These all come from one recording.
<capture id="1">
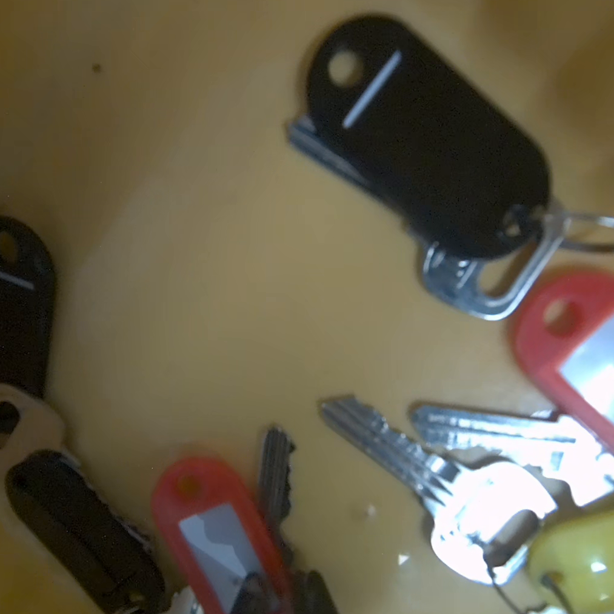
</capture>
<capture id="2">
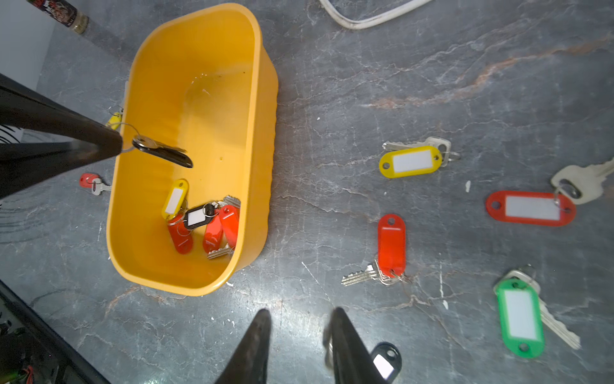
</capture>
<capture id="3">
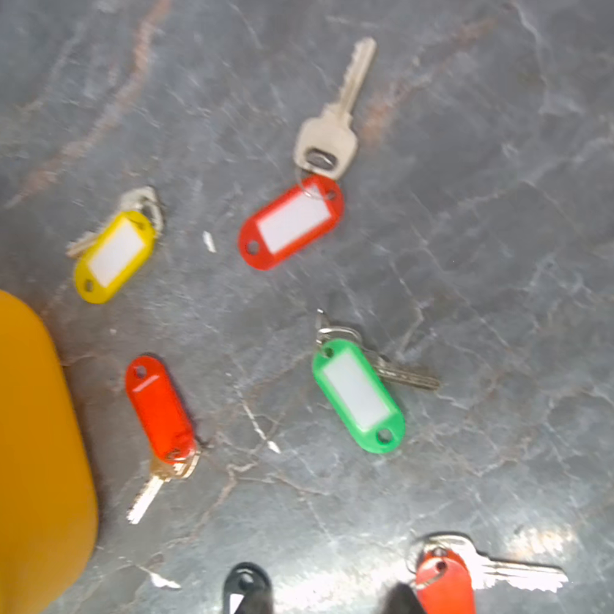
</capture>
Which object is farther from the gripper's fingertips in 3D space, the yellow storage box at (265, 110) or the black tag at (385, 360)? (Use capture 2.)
yellow storage box

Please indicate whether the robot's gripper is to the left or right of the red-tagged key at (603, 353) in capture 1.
left

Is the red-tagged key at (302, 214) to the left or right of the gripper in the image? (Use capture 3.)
left

